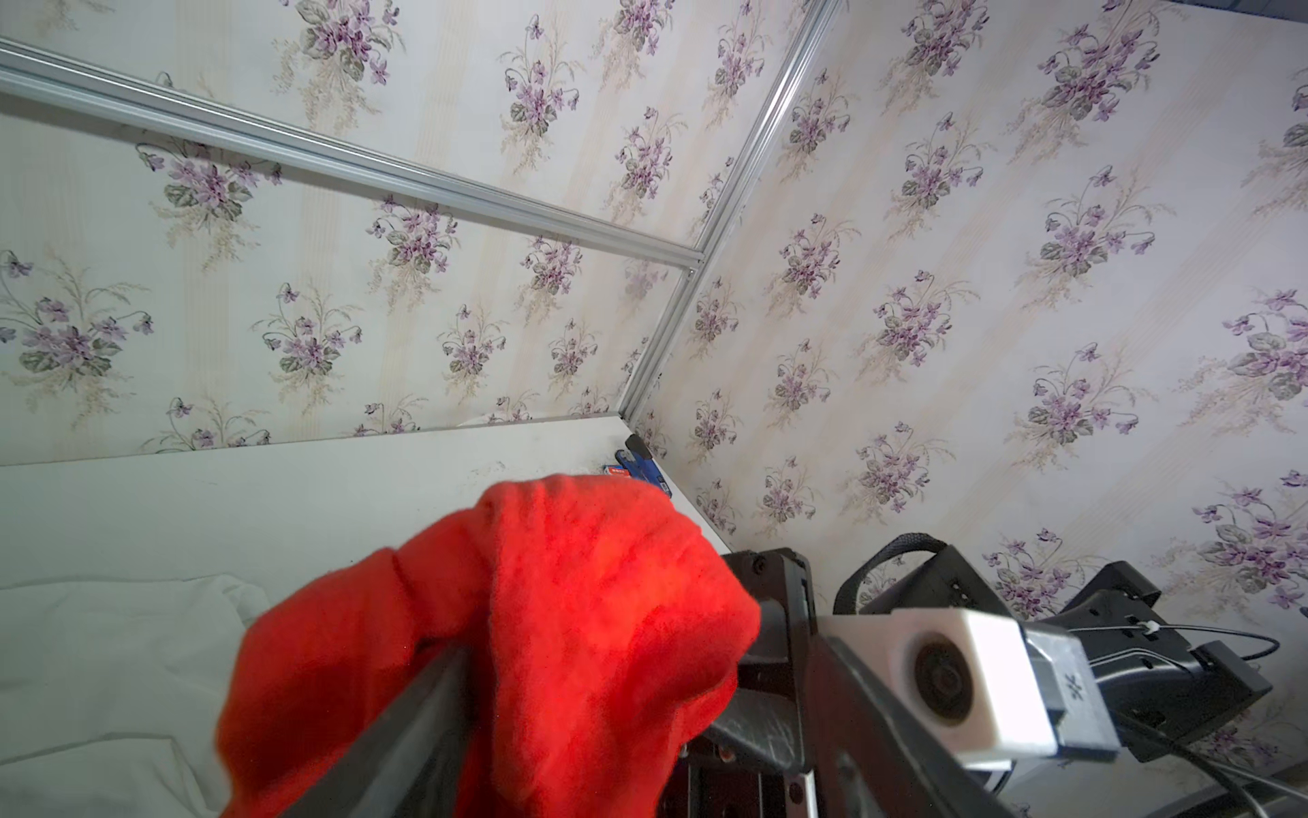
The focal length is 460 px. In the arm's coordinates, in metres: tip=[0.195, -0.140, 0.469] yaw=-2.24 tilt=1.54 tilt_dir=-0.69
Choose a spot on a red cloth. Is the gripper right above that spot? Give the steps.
Red cloth: pixel (601, 609)
Spot straight below the gripper: (635, 677)
Error right in the picture ≈ -0.011 m
Error up in the picture ≈ 0.006 m
Picture right, in the arm's axes = (cos(yaw), sin(yaw)) = (cos(-2.24), sin(-2.24)) = (-0.620, -0.784)
Picture up, in the arm's axes = (-sin(yaw), cos(yaw)) = (0.784, -0.620)
Move = error right × picture right + error up × picture up = -0.011 × (-0.620, -0.784) + 0.006 × (0.784, -0.620) = (0.012, 0.005) m
Target = tip + move = (0.195, -0.140) + (0.012, 0.005) = (0.207, -0.135) m
Distance to move = √(0.012² + 0.005²) = 0.013 m
Lined up (within 0.02 m)? 0.013 < 0.02, so yes
